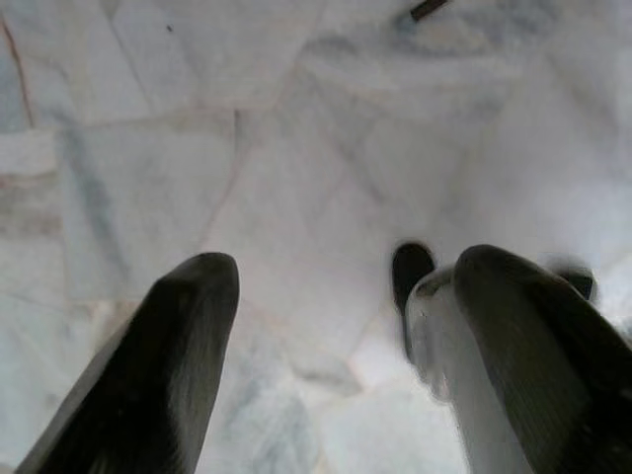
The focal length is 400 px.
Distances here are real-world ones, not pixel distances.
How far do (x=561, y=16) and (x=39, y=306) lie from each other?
100.7 cm

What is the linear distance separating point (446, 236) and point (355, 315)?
191 mm

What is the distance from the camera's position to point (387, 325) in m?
0.642

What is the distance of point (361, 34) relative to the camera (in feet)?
2.080

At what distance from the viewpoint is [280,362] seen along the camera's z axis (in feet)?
2.191

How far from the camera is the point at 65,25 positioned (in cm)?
71.9

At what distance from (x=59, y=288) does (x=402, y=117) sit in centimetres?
67.5

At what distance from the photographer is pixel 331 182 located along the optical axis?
2.125 ft

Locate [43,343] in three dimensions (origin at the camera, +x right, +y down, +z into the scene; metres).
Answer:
(-0.507, 0.207, 0.748)

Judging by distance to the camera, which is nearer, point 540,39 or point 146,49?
point 540,39

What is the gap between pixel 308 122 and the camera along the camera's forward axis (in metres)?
0.649

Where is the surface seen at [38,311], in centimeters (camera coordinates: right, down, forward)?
(-51.6, 14.7, 74.5)

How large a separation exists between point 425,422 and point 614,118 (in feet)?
1.797

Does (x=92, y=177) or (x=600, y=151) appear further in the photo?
(x=92, y=177)

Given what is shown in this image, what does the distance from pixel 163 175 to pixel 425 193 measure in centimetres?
43.6

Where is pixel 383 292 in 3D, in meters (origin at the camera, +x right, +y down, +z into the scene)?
(0.109, 0.095, 0.641)

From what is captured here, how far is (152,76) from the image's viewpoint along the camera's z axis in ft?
2.242

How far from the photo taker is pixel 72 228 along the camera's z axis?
2.357 feet

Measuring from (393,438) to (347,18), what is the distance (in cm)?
68.0

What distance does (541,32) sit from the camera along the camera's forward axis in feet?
1.971
